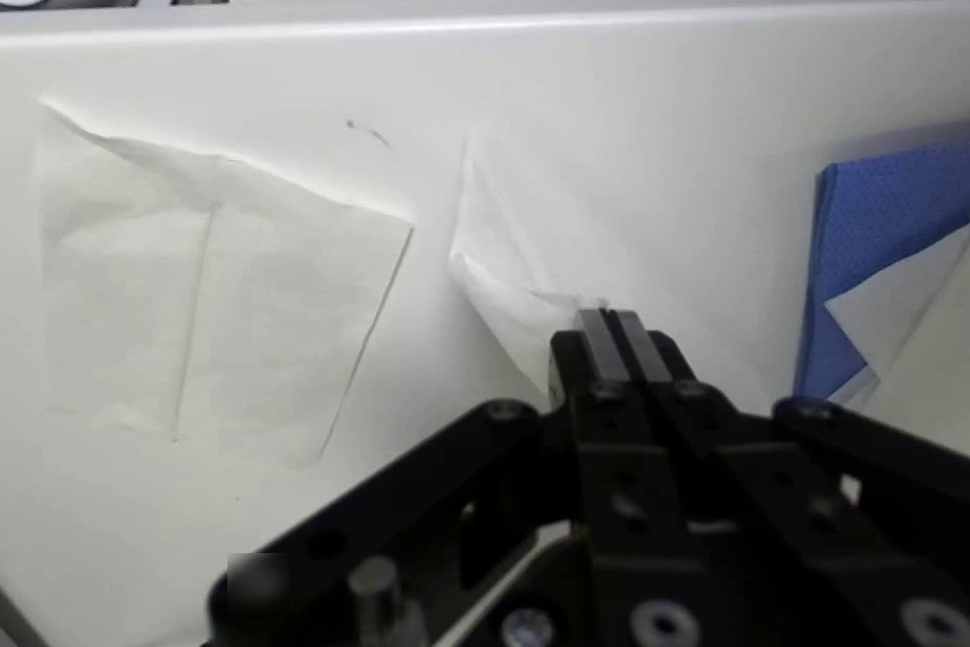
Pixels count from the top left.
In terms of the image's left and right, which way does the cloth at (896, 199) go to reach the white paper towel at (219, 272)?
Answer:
left
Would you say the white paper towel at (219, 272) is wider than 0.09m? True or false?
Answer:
true
